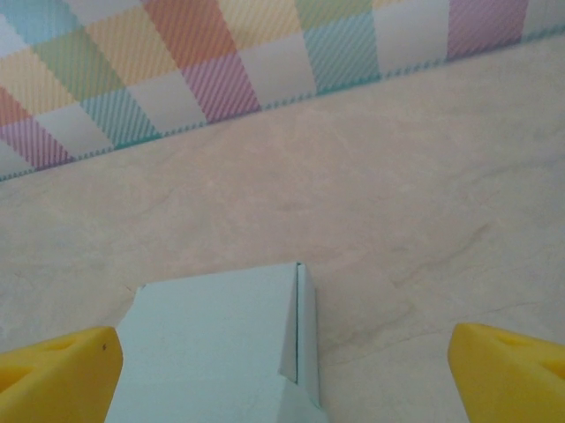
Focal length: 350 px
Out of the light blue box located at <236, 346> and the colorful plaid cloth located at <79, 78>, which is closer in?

The nearer one is the light blue box.

